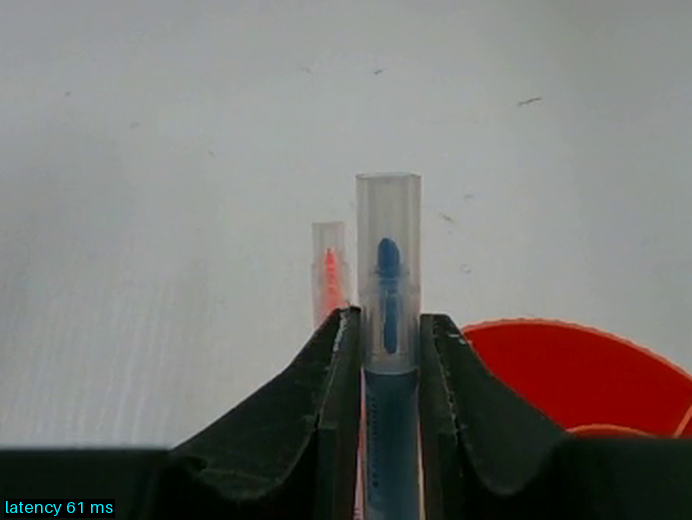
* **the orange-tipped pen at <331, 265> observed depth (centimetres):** 33.3
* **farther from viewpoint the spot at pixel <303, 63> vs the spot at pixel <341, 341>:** spot at pixel <303, 63>
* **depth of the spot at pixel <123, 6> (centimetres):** 42.0
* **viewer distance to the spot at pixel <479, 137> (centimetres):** 40.6
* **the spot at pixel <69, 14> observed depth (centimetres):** 41.0
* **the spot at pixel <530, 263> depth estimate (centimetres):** 36.1
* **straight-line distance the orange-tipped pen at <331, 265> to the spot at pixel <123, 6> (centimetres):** 20.7
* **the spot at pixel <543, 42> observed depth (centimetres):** 46.6
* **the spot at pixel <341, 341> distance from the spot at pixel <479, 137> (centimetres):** 30.2
